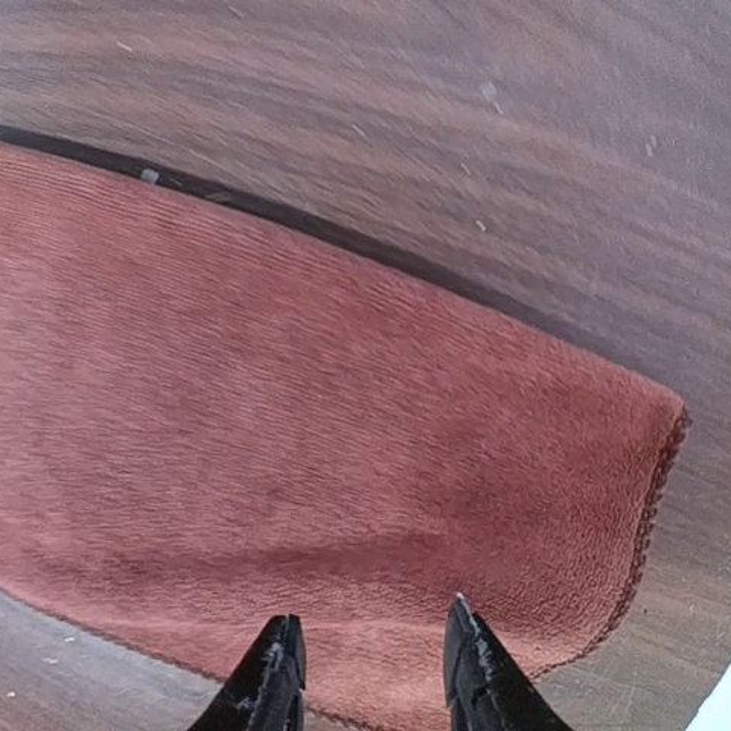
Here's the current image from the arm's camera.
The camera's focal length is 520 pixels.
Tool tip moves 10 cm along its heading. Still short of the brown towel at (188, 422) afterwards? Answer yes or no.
No.
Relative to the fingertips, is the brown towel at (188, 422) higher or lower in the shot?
Higher.
